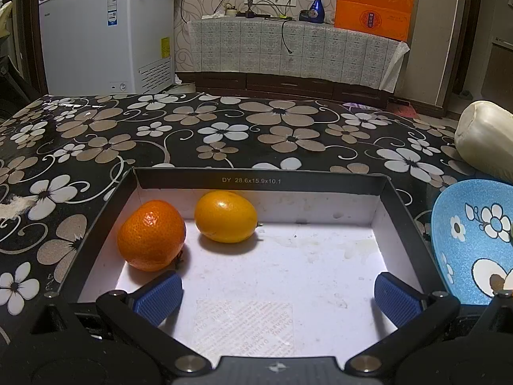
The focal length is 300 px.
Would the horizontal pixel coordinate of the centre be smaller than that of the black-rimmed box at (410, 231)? yes
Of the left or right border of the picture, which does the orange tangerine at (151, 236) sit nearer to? left
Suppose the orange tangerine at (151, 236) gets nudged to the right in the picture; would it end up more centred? yes
